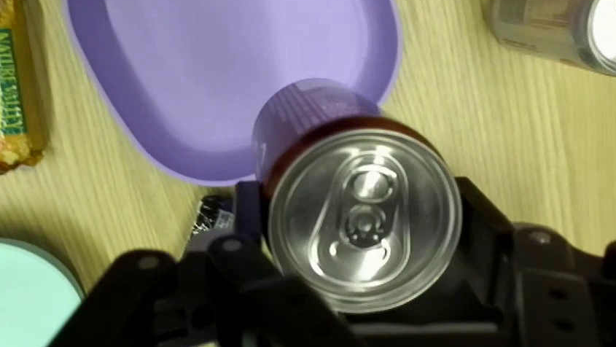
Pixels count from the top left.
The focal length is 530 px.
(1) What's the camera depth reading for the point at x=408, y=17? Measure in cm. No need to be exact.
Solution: approximately 35 centimetres
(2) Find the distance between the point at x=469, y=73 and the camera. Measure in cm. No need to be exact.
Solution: approximately 37 centimetres
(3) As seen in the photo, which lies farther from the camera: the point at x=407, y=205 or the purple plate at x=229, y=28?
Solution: the purple plate at x=229, y=28
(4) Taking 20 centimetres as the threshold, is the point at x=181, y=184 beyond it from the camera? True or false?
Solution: true
